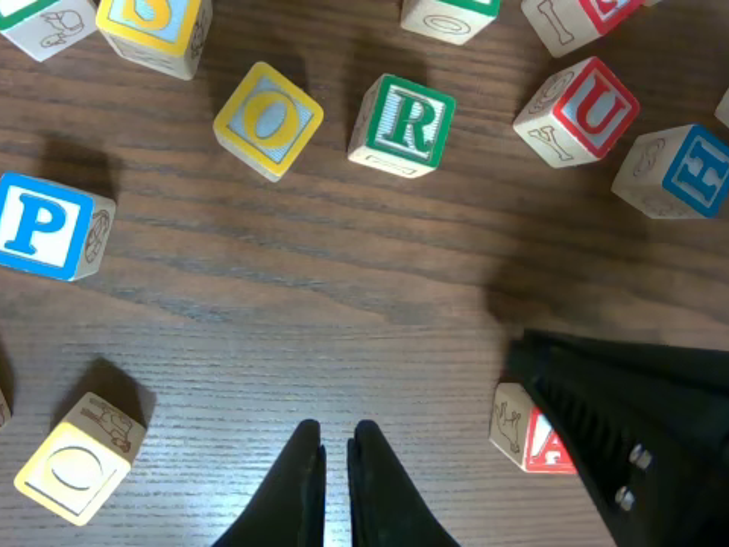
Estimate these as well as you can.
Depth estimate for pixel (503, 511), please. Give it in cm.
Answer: 24.6
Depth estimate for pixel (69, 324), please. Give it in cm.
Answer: 18.9
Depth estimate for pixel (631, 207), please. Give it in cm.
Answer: 24.4
